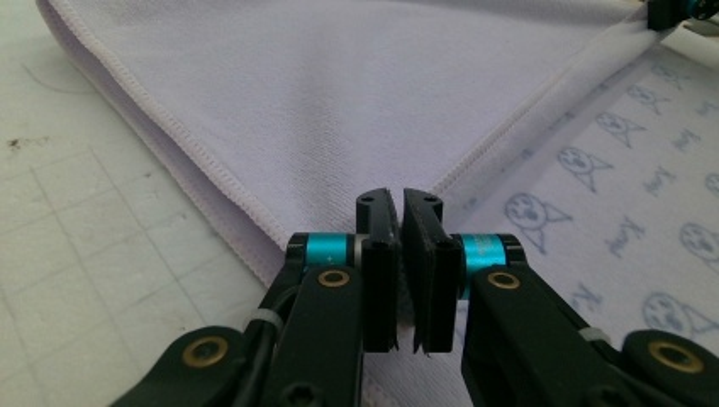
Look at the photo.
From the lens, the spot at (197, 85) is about 0.176 m away.
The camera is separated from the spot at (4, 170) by 0.133 m.
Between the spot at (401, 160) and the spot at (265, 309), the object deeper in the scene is the spot at (401, 160).
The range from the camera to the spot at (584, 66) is 0.249 m.
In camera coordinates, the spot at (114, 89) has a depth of 0.164 m.
